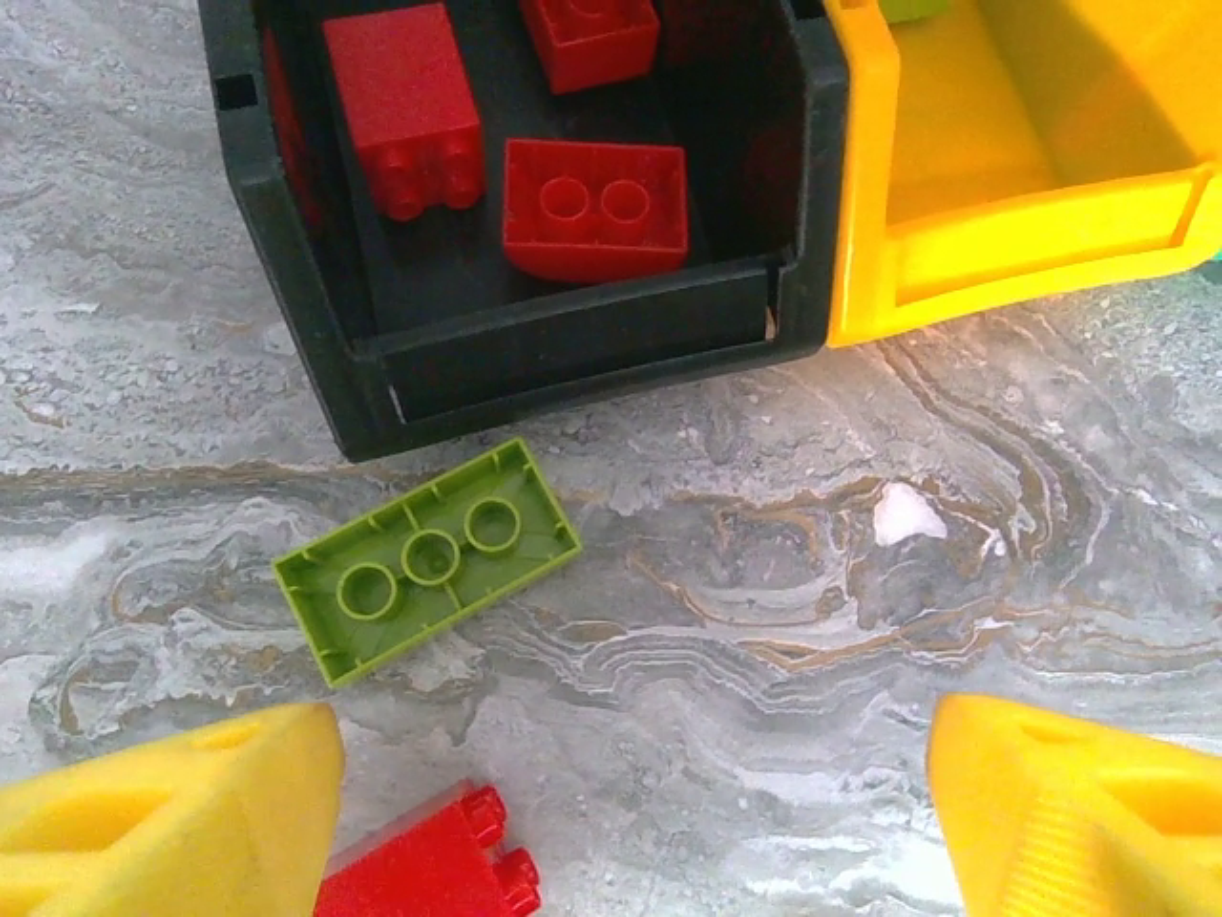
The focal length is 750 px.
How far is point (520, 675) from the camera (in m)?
0.19
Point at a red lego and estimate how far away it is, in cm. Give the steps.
Location: (405, 90)
Edges: (350, 126), (470, 94)
Span in the image = sqrt((470 - 350)**2 + (126 - 94)**2) = 124 px
Actual span ~ 3.1 cm
Depth = focal length * actual span / span in the image = 750 * 3.1 / 124 = 18.8 cm
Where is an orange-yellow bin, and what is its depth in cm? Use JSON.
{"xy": [1033, 153], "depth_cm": 24.3}
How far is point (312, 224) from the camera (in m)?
0.15
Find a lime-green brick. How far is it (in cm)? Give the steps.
Location: (417, 564)
Edges: (302, 627), (553, 496)
Span in the image = sqrt((553 - 302)**2 + (627 - 496)**2) = 283 px
Actual span ~ 6.3 cm
Depth = focal length * actual span / span in the image = 750 * 6.3 / 283 = 16.7 cm
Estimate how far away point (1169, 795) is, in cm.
6.9
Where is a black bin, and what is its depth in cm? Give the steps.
Location: (430, 342)
Edges: (251, 230), (837, 230)
Span in the image = 837 - 251 = 586 px
Actual span ~ 12.1 cm
Depth = focal length * actual span / span in the image = 750 * 12.1 / 586 = 15.5 cm
